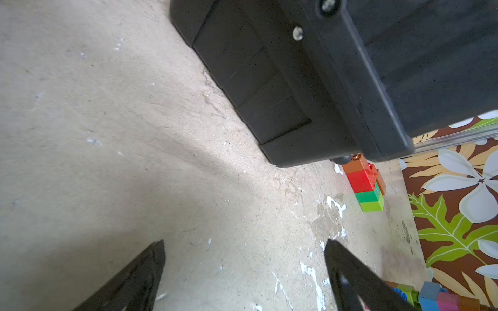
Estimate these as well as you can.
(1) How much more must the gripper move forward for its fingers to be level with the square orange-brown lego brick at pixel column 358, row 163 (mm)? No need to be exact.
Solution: 197 mm along the approach axis.
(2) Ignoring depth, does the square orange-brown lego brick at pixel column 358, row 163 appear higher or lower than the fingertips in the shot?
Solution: In the shot, the square orange-brown lego brick at pixel column 358, row 163 appears higher than the fingertips.
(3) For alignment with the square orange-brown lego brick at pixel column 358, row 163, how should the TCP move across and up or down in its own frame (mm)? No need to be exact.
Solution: The gripper should go 192 mm right and 63 mm down.
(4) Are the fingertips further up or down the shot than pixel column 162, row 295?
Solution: The fingertips are further up in the shot.
